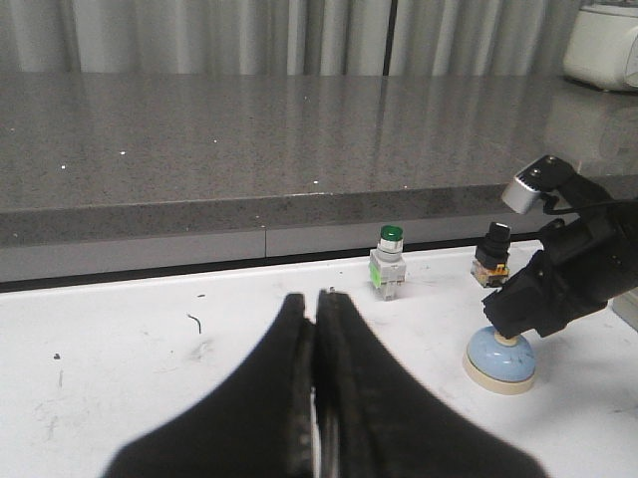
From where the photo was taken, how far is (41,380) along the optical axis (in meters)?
0.421

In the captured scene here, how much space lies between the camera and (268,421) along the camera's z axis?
0.066 m

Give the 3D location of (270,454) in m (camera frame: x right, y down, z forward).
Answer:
(-0.006, 0.028, 0.059)

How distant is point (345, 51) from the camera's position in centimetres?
117.7

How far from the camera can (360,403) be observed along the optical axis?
7.4cm

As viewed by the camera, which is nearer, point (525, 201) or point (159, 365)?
point (525, 201)

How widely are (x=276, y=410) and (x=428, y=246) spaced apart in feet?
1.968

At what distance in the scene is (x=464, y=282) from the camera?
58.6cm

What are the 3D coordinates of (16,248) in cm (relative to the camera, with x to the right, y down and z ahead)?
(-31.4, 3.3, 51.0)

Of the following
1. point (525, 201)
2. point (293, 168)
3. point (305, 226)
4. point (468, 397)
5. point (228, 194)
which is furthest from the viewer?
point (293, 168)

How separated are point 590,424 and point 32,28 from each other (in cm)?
111.4

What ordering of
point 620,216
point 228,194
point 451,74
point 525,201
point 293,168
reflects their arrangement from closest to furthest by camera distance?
point 620,216
point 525,201
point 228,194
point 293,168
point 451,74

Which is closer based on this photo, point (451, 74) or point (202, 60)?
point (202, 60)

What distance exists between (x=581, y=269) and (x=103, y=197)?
17.91 inches

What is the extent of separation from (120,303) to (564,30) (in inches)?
49.31

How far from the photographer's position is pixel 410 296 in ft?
1.819

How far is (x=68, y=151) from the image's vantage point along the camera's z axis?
0.634 m

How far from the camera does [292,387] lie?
3.05 inches

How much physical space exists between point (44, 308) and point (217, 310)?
0.174 metres

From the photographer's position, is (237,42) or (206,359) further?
(237,42)

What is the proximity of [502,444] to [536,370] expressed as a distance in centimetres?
45.1

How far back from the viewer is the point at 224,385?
0.254 ft

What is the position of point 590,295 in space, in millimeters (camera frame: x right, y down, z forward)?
(196, 57, 358)
